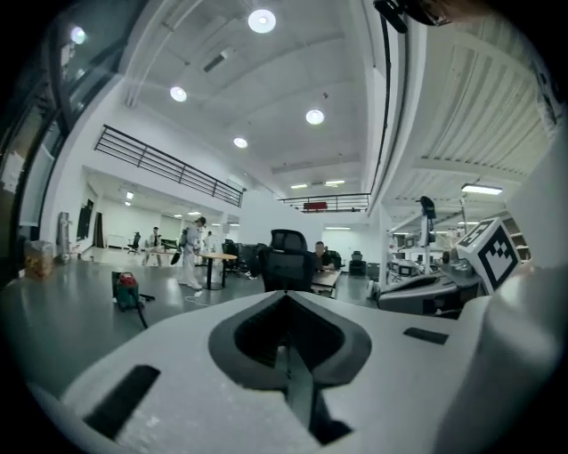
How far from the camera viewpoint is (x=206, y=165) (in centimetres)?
506.0

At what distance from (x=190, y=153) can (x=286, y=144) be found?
4473 millimetres

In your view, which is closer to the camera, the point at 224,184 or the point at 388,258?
the point at 388,258

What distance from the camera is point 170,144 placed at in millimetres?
3557

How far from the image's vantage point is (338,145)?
5921 mm

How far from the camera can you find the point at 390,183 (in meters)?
2.143

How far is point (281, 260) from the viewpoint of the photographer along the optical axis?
1006mm

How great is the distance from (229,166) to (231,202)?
1.893 metres

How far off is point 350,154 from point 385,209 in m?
5.048

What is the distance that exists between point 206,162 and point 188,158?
0.909m

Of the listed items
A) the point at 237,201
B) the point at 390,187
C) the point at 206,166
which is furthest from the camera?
the point at 237,201

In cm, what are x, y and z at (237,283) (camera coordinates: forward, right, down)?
(341.5, -127.7, 154.9)

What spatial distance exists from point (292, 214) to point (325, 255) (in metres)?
2.940

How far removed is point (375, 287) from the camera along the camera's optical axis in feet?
8.676

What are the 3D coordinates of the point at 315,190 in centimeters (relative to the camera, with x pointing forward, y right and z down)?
(996.7, 242.4, -284.3)

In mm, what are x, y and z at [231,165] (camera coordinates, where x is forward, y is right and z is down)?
(6394, -2763, -3234)

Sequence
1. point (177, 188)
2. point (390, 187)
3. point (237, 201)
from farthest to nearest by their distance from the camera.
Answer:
point (237, 201), point (177, 188), point (390, 187)

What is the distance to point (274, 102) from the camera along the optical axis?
13.065 feet

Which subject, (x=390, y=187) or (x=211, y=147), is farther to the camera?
(x=211, y=147)

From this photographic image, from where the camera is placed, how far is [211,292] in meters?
2.457

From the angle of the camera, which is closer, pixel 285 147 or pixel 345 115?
pixel 345 115

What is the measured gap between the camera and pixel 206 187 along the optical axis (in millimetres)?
5198

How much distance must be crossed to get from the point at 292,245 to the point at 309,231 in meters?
4.033
